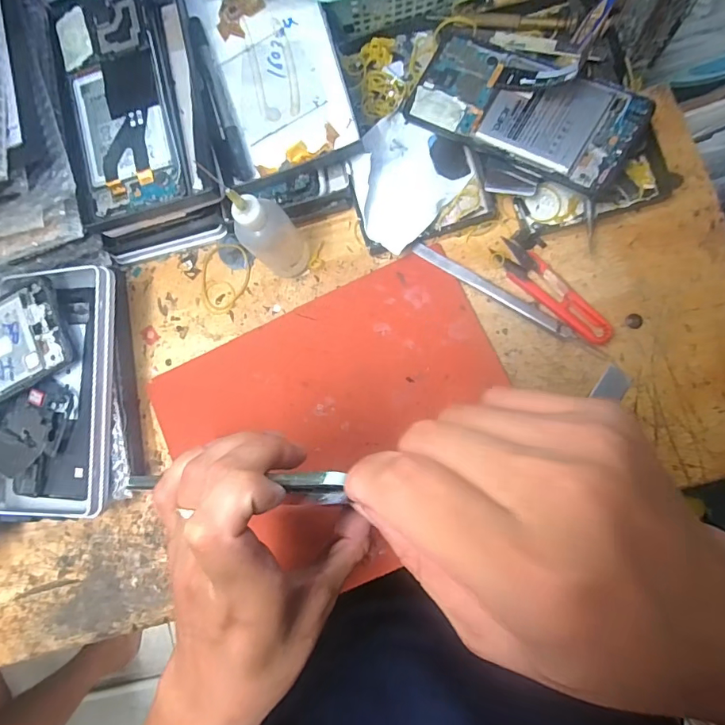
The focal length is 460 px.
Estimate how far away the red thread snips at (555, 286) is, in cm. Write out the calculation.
Edge pixels: (502, 239), (611, 339)
Actual size: about 10.6 cm
Size in pixels = sqrt((611 - 502)^2 + (339 - 239)^2) = 148 px
Distance = focal length * actual size / size in pixels = 460 * 10.6 / 148 = 32.9 cm
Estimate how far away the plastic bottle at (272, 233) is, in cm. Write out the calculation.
Edge pixels: (228, 189), (300, 274)
Actual size: about 7.7 cm
Size in pixels = sqrt((300 - 228)^2 + (274 - 189)^2) = 111 px
Distance = focal length * actual size / size in pixels = 460 * 7.7 / 111 = 31.9 cm
